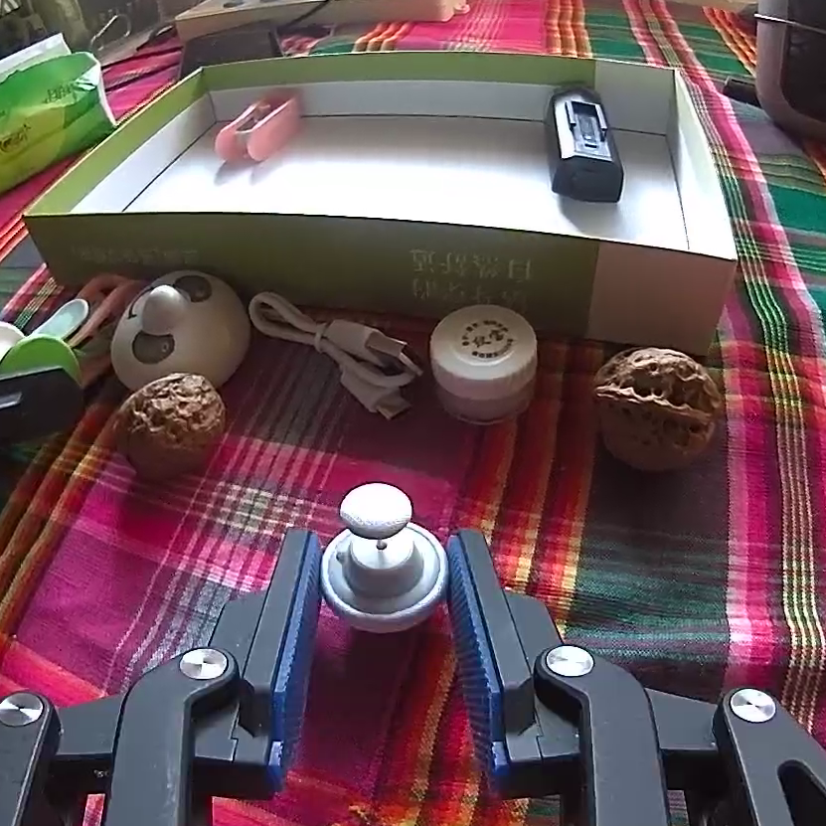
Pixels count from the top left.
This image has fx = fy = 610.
Which is nearer to the camera, would you say: the small silver knob seen at (382, 571) or the small white jar seen at (483, 362)? Answer in a sentence.
That's the small silver knob.
Would a ruler show the small white jar seen at (483, 362) as wider than 2 inches? Reply YES or NO.
NO
